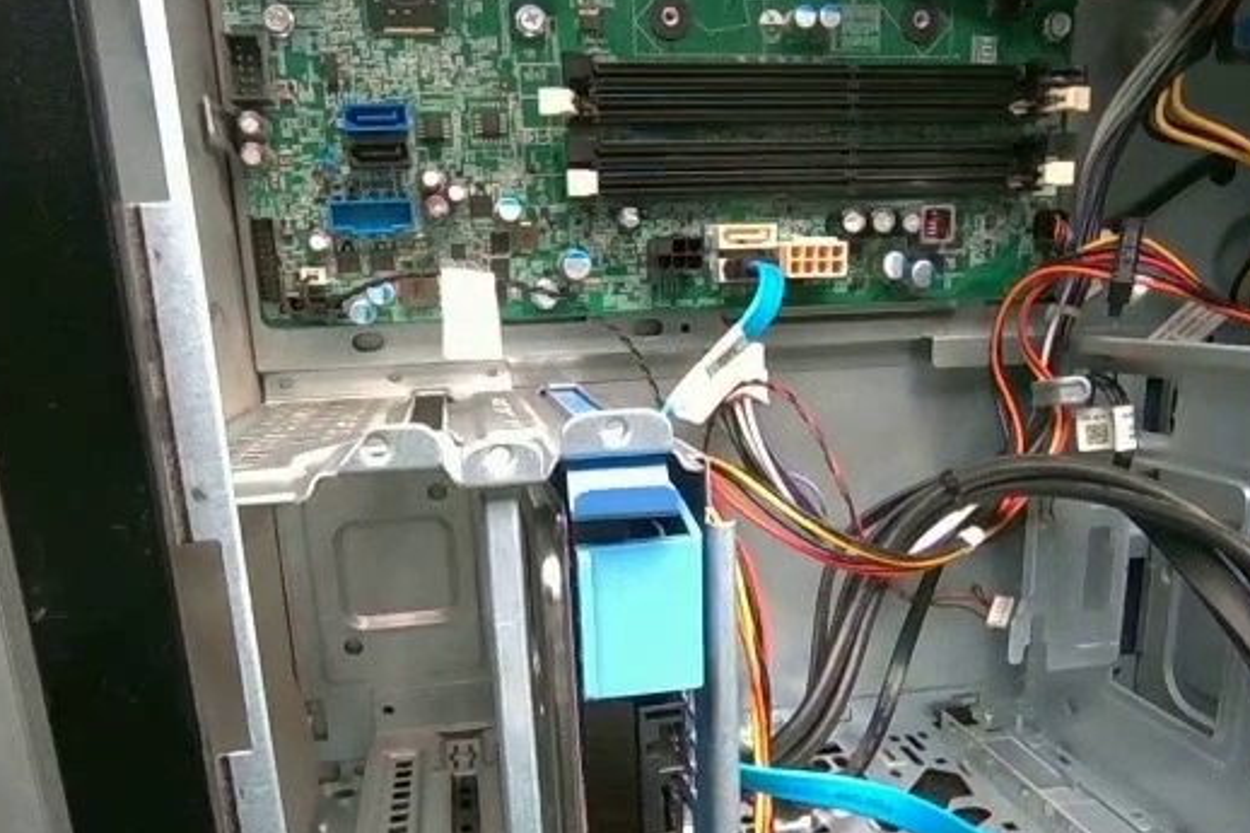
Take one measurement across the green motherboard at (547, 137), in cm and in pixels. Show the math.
Physical size: about 23.6 cm
Edge pixels: (235, 137), (1050, 137)
Size in pixels = 1050 - 235 = 815 px
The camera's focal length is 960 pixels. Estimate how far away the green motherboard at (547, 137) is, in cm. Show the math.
Distance from the camera = focal length * physical size / size in pixels = 960 * 23.6 / 815 = 27.8 cm
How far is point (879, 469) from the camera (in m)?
0.334
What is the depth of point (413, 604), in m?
0.316
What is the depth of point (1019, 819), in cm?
29.2
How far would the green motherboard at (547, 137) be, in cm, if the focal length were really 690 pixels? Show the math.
Distance from the camera = focal length * physical size / size in pixels = 690 * 23.6 / 815 = 20.0 cm
